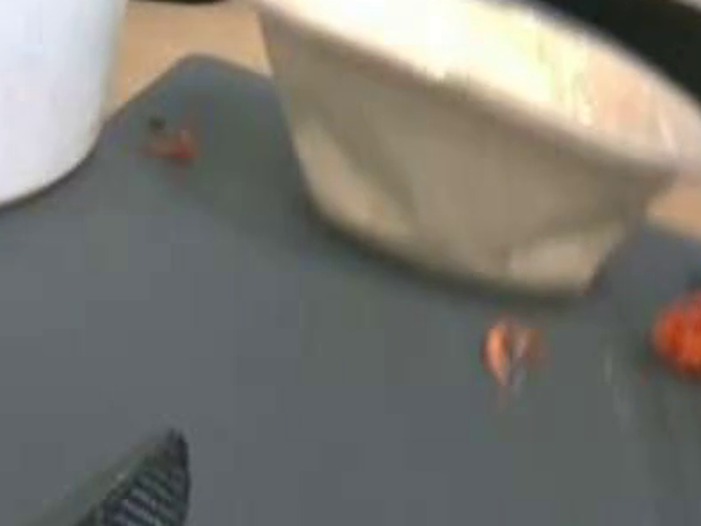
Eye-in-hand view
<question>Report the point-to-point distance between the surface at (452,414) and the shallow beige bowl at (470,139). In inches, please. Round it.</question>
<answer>3 inches</answer>
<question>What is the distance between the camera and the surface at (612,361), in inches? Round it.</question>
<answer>13 inches</answer>
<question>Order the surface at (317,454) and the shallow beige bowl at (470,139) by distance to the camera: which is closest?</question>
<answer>The surface at (317,454)</answer>
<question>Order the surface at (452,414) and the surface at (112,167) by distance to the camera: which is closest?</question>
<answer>The surface at (452,414)</answer>
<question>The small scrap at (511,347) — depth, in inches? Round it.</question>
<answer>13 inches</answer>
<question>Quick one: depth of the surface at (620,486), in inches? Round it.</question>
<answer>10 inches</answer>
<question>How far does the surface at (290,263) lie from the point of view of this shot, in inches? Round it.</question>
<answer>13 inches</answer>
